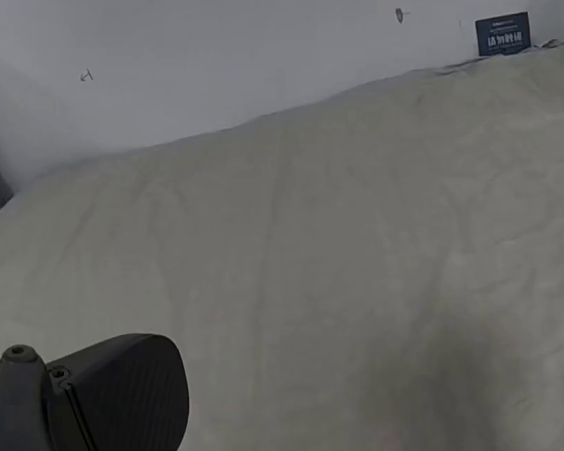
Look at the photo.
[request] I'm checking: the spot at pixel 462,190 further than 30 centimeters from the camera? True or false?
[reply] true
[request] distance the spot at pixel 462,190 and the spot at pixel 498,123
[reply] Straight line: 21.9 centimeters.
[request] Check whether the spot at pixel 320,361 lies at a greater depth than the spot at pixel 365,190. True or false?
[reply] false
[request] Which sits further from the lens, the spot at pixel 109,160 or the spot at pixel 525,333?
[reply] The spot at pixel 109,160 is the more distant one.
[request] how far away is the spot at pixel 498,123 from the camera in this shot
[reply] Somewhere near 66.7 centimeters.
